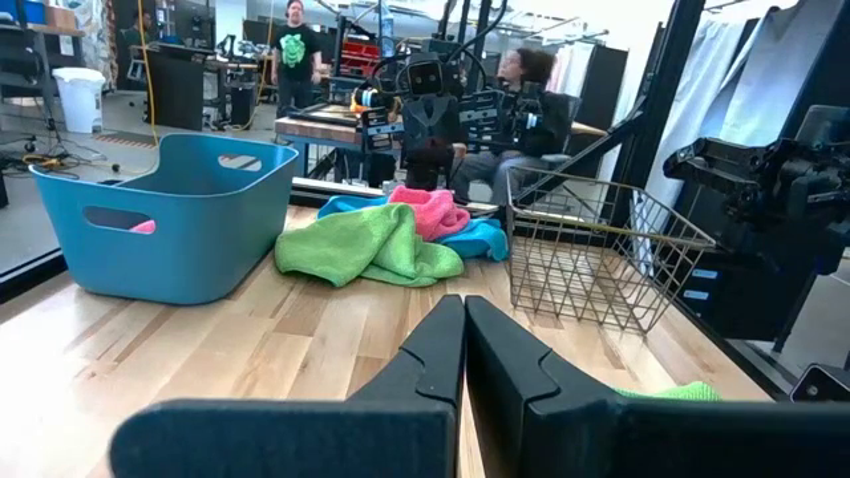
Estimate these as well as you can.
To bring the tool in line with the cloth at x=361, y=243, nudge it left.
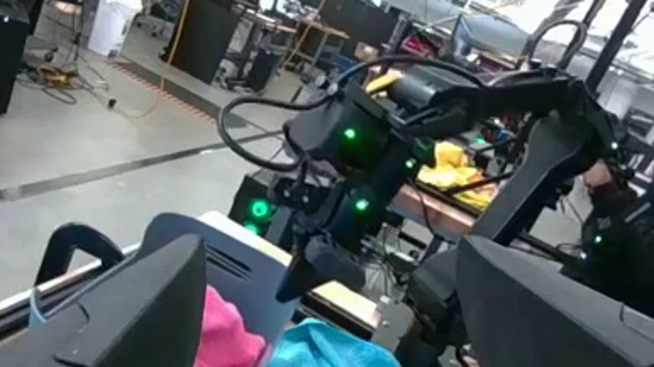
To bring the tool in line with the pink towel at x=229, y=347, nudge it left.
